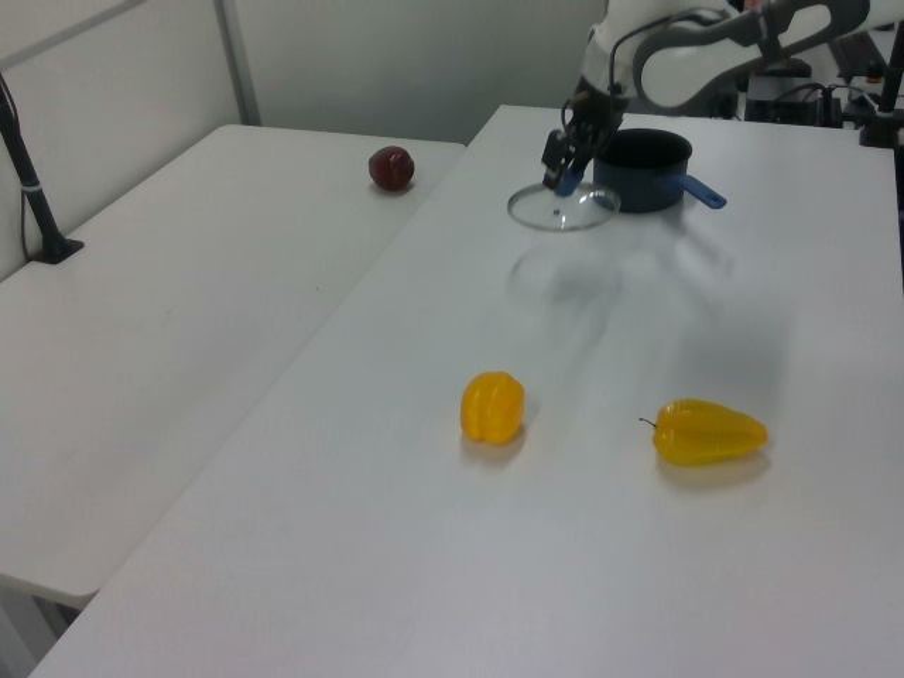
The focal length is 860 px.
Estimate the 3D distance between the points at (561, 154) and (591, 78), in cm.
11.1
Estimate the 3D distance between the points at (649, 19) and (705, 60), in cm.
12.4
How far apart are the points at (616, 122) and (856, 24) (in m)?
0.343
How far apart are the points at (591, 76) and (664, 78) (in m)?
0.163
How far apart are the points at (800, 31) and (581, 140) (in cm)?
35.1
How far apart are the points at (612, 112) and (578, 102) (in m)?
0.048
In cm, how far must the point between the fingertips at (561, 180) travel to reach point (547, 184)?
4.2
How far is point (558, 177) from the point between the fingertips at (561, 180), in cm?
4.5
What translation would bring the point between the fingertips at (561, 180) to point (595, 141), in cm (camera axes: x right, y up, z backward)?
4.1, 4.4, 5.3
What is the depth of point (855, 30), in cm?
89.4
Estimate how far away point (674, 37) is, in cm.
96.3
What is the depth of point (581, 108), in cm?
115.6
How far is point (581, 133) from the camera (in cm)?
118.0
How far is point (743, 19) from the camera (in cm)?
92.2
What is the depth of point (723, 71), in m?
0.951
